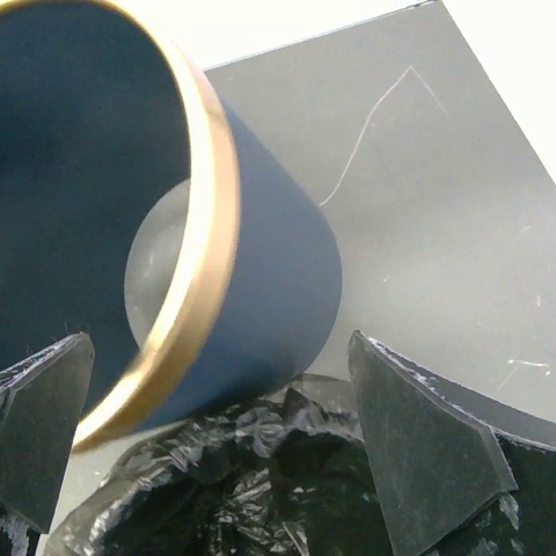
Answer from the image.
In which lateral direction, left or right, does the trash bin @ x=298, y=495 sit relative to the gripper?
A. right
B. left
A
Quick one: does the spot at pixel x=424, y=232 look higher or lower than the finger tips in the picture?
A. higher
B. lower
A
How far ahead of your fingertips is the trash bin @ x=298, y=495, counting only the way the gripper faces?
0.011 meters
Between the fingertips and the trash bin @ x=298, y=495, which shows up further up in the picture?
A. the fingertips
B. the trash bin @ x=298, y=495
A
